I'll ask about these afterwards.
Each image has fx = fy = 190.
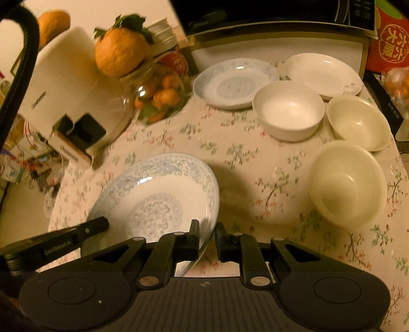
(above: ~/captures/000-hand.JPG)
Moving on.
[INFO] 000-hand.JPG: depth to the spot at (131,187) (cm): 20.4
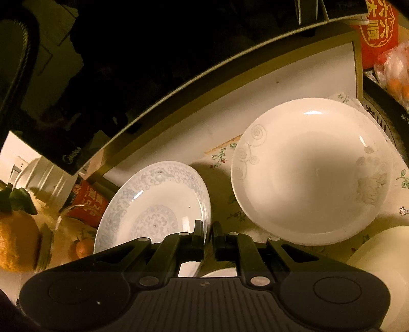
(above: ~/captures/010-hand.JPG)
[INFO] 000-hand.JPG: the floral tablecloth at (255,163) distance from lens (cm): 26.6
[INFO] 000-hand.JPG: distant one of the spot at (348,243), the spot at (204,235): spot at (348,243)
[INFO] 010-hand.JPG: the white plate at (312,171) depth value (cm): 18.0
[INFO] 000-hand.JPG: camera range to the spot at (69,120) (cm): 30.2
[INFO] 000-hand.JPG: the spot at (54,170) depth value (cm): 109.7
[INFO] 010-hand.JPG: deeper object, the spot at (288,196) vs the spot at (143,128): spot at (143,128)
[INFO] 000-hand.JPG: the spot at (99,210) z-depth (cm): 19.2
